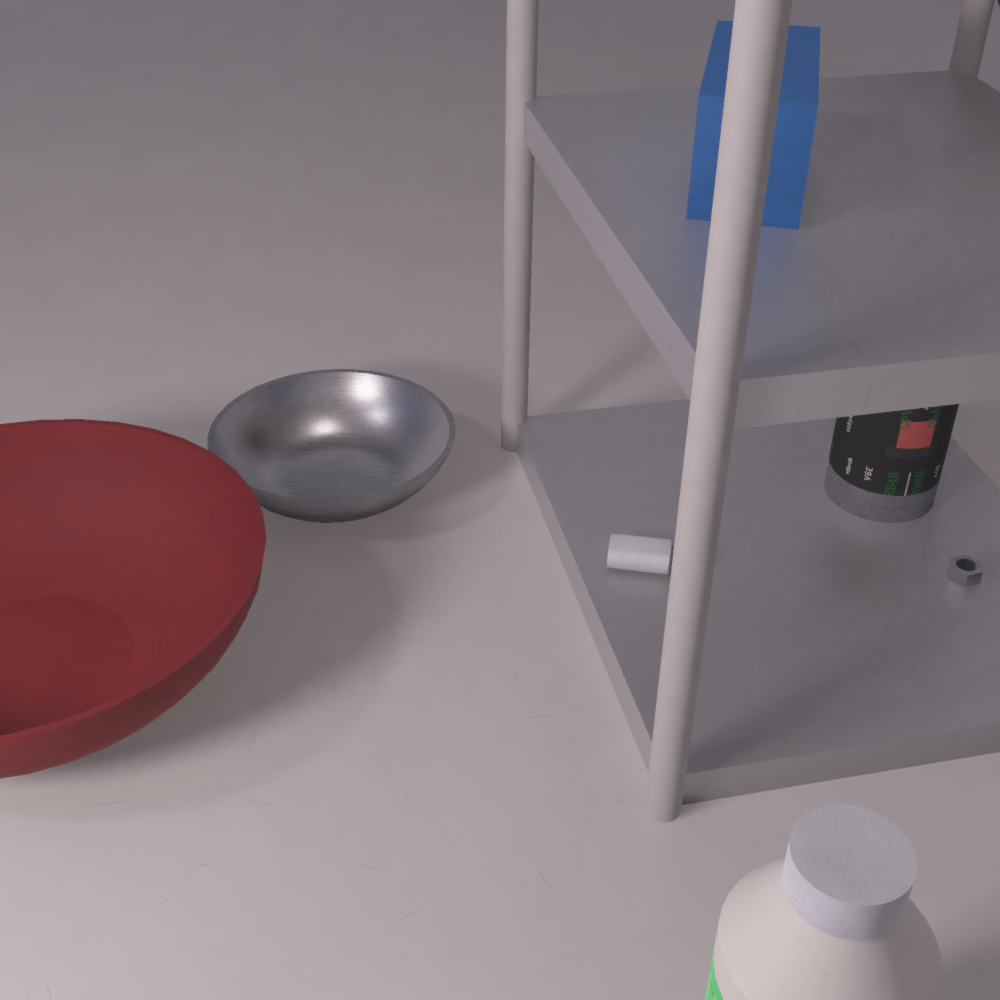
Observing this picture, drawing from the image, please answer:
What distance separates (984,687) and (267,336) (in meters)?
0.44

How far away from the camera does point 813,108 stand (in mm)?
428

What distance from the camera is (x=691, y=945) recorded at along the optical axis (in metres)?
0.43

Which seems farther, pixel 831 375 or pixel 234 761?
pixel 234 761

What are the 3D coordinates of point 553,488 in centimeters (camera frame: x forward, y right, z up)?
(60.6, 2.5, 0.5)

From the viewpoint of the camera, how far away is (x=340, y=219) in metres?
0.89

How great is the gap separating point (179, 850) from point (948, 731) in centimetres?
28.2

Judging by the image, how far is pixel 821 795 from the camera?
0.48 meters

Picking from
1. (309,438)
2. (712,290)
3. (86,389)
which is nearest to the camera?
(712,290)

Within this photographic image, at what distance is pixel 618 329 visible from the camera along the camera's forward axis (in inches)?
30.16

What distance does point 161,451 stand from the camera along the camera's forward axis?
56.8cm

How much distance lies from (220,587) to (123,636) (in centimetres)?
4.6

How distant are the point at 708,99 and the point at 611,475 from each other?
0.719ft

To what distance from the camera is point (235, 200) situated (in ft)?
2.99

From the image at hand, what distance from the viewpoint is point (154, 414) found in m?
0.69

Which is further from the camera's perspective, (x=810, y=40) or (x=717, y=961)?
(x=810, y=40)

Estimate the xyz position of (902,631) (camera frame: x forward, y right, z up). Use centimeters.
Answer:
(52.8, 16.3, -5.3)
